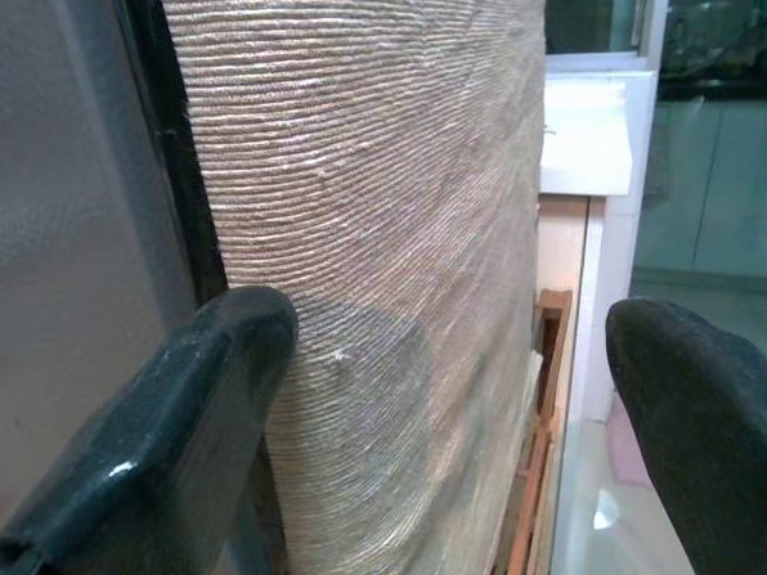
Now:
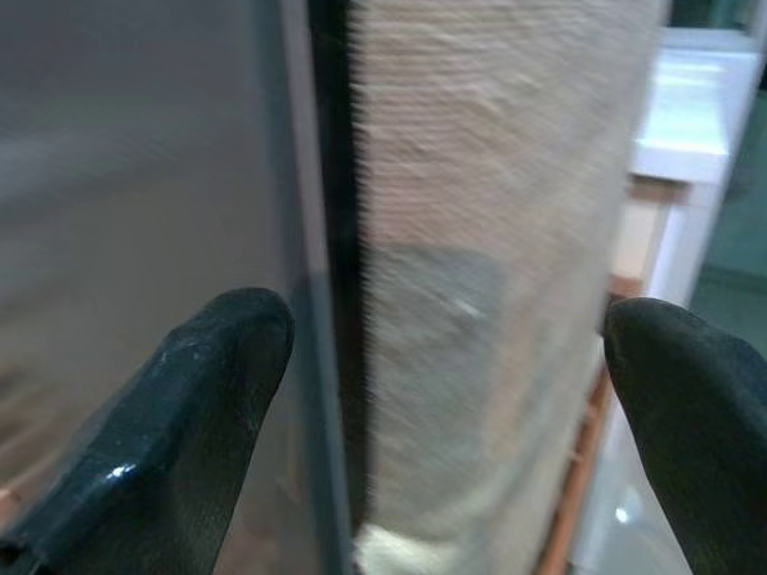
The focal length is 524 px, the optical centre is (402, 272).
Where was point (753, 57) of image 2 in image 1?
[648, 74]
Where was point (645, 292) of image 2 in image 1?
[577, 302]
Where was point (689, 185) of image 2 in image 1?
[603, 197]
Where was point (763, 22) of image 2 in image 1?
[651, 42]
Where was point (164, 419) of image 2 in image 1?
on the gripper
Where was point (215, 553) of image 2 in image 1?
on the gripper
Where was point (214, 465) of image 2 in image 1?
on the gripper
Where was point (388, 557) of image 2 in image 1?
out of view
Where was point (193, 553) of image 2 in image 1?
on the gripper
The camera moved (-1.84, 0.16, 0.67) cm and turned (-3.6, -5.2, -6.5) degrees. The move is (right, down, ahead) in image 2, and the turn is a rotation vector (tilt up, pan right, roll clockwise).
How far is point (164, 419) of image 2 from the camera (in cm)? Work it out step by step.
In image 1: it moves with the camera, so can't triangulate
Depth by eye ≈ 6.0 cm
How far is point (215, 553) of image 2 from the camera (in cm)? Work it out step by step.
In image 1: it moves with the camera, so can't triangulate
Depth by eye ≈ 7.5 cm
